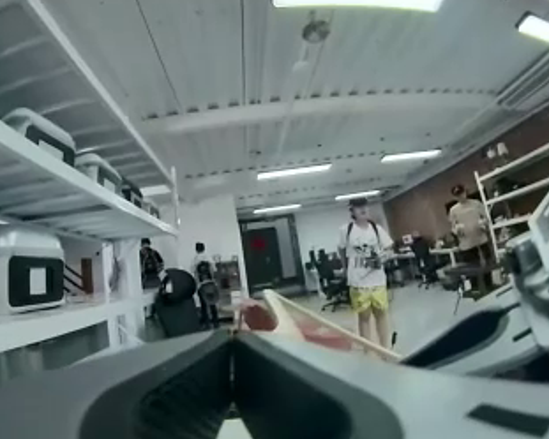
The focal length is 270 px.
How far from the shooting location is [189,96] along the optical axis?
7.990 feet

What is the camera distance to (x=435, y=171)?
480.0 centimetres

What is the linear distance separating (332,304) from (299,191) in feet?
7.532

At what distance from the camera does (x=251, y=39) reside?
1892 millimetres

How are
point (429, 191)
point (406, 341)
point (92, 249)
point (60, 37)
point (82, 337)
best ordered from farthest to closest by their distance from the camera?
point (429, 191) → point (92, 249) → point (82, 337) → point (406, 341) → point (60, 37)

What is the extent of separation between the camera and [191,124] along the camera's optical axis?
105.78 inches

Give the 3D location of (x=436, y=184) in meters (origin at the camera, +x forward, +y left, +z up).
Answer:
(4.928, -3.206, 0.651)

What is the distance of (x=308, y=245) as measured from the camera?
5398 mm

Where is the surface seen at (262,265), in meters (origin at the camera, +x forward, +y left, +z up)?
(5.368, 0.241, -0.932)

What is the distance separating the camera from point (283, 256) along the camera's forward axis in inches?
212.82

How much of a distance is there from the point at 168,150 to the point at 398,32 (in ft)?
10.104

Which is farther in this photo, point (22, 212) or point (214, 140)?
point (214, 140)

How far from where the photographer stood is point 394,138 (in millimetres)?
4325

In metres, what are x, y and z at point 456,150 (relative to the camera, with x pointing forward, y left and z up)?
(4.513, -3.427, 1.222)

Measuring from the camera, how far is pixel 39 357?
2.366 meters

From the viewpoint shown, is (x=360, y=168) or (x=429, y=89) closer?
(x=429, y=89)

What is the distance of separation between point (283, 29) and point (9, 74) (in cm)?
191.4

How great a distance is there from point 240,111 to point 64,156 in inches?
90.13

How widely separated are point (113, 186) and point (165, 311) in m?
0.632

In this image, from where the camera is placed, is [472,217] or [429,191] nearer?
[472,217]

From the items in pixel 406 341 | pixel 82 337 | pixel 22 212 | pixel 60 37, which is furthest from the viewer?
pixel 82 337

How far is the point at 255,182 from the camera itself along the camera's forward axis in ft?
16.014

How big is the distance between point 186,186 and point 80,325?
4234 mm
